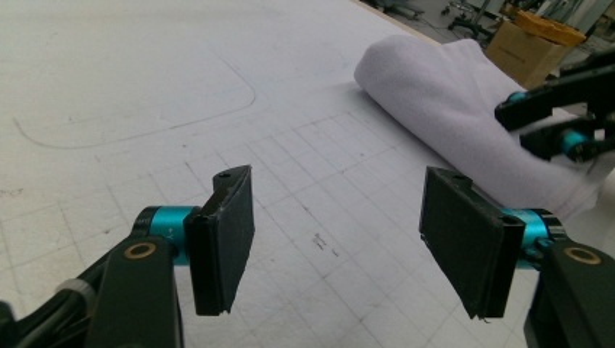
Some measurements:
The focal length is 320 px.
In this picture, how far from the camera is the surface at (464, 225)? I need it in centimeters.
8.0

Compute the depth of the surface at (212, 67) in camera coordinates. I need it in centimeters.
25.7

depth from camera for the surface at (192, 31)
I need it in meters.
0.298

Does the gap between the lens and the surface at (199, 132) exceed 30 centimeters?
no

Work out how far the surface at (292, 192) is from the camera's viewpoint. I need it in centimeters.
17.8

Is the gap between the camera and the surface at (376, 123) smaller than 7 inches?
no

